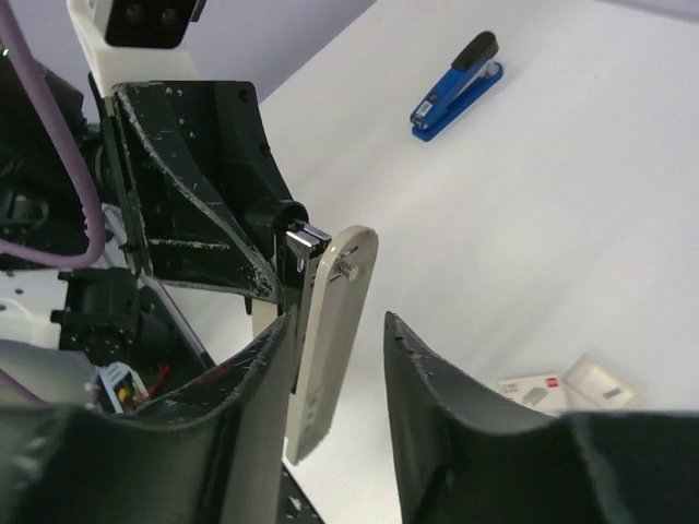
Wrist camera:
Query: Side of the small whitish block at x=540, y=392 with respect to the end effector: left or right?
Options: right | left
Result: right
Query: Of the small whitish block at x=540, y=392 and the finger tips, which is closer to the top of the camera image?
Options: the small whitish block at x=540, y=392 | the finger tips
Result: the finger tips
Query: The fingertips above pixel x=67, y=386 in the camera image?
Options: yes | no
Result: yes
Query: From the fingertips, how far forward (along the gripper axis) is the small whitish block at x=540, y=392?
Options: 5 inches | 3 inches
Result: 3 inches
